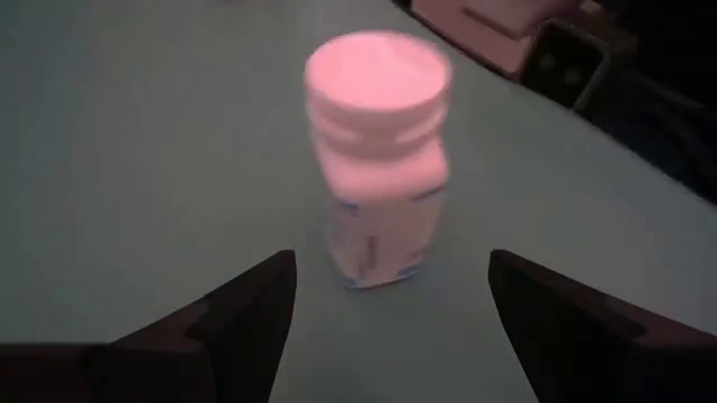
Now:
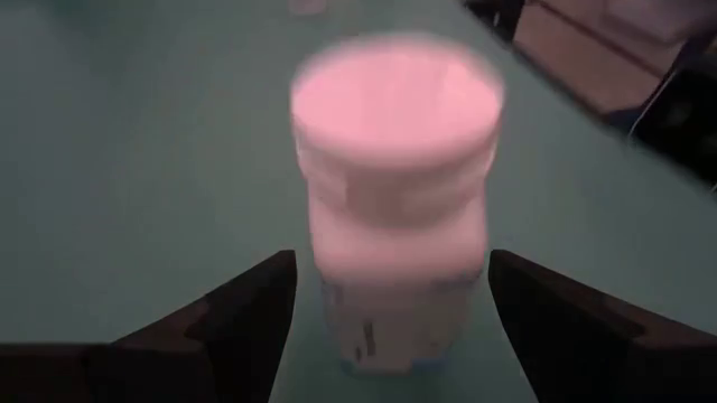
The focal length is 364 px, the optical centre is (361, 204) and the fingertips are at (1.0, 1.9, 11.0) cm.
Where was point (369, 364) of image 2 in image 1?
[369, 278]
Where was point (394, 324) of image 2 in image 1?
[389, 237]
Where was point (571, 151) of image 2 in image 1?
[479, 97]
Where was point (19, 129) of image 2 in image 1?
out of view
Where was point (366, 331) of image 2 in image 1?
[369, 245]
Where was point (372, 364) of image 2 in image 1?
[371, 278]
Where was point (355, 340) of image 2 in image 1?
[359, 257]
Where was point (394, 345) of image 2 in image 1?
[388, 257]
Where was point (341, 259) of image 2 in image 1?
[351, 187]
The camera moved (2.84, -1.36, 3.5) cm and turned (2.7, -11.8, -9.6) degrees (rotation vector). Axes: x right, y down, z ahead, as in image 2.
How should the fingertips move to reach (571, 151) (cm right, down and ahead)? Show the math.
Match in image 1: (479, 97)
Lens distortion: small, but the parallax is too slight for a reliable depth
Estimated depth ≈ 18.8 cm
Right of the camera ≈ 11.0 cm
Down from the camera ≈ -2.8 cm
From the fingertips = (right, down, depth) - fingertips = (11.0, -2.8, 18.8) - (1.0, 1.9, 11.0) = (10.0, -4.7, 7.8) cm
Would closing now pinch that exact spot? no
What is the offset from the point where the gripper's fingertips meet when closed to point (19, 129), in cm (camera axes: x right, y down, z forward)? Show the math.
Match in image 1: out of view, so can't triangulate
Estimated depth ≈ 21.0 cm
Right of the camera ≈ -20.0 cm
Down from the camera ≈ -4.4 cm
From the fingertips = (right, down, depth) - fingertips = (-20.0, -4.4, 21.0) - (1.0, 1.9, 11.0) = (-21.0, -6.3, 10.0) cm
Would closing now pinch that exact spot? no
